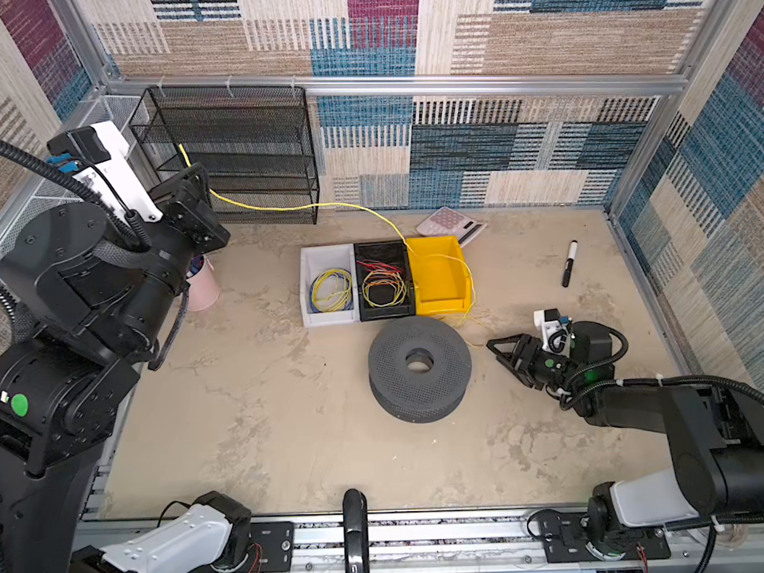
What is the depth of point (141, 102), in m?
0.918
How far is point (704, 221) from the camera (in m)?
0.944
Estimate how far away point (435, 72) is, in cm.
98.3
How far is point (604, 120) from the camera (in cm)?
108.2
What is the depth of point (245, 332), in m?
1.002
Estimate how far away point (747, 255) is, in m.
0.835
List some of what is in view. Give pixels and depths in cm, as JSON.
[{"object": "yellow plastic bin", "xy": [435, 288], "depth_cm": 106.7}, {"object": "grey perforated cable spool", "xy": [437, 390], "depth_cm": 84.9}, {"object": "red cable in black bin", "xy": [383, 268], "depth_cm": 100.8}, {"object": "yellow cable in white bin", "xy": [332, 292], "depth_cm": 101.0}, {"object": "black plastic bin", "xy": [383, 269], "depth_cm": 101.1}, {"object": "white plastic bin", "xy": [328, 286], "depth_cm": 105.7}]
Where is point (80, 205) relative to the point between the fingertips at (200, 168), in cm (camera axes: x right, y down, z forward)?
-1.5, 5.9, -17.3
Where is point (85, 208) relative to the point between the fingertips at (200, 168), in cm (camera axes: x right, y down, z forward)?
-1.1, 6.2, -17.5
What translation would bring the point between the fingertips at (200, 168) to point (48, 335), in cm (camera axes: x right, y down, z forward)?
-6.5, 15.5, -13.5
